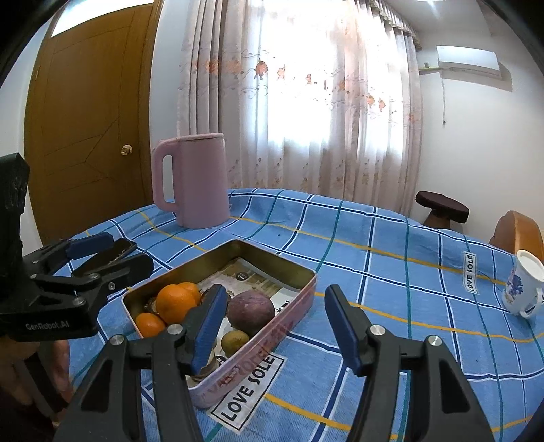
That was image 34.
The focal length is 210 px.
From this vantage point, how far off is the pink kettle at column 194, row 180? ~42.4 centimetres
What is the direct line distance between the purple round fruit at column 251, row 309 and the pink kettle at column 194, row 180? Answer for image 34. ~33.7 centimetres
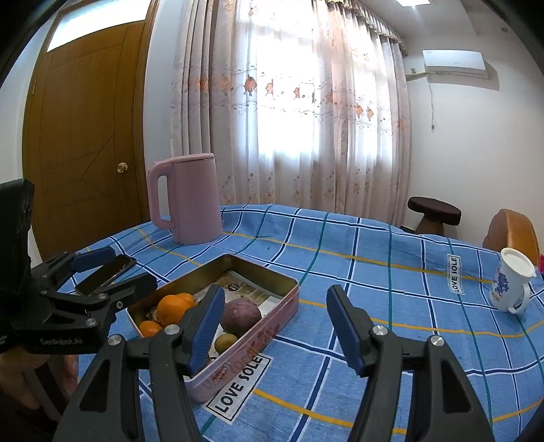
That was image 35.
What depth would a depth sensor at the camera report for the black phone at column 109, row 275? ~32.7 centimetres
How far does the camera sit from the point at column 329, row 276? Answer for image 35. ~35.9 centimetres
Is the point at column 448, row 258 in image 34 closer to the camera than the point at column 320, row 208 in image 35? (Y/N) Y
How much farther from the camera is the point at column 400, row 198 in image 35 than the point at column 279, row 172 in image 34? 83.6 centimetres
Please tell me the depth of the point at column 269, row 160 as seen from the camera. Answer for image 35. ~122.7 centimetres
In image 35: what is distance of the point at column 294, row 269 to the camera ~38.8 centimetres
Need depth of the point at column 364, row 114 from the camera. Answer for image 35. ~146.4 centimetres
